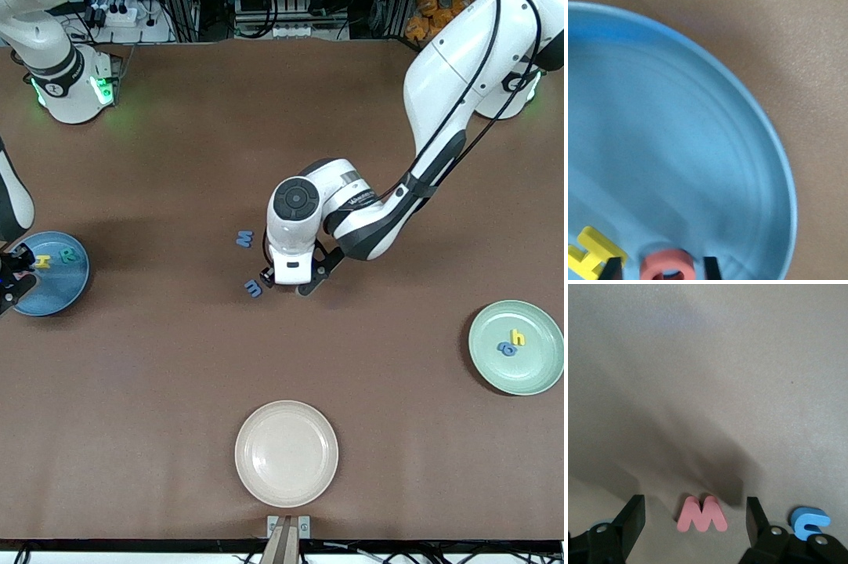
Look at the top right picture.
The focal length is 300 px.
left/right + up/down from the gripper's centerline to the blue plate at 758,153 right: 1.8 inches, then up: 2.6 inches
